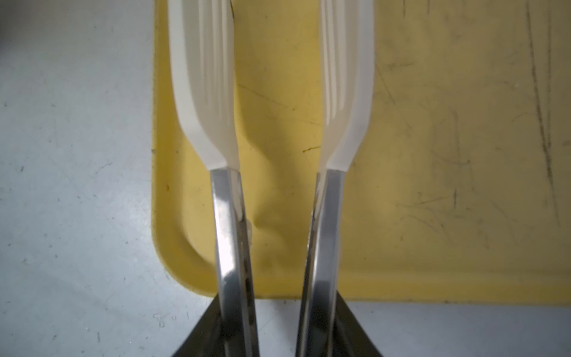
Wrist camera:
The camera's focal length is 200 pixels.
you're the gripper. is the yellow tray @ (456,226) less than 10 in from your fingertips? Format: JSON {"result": true}
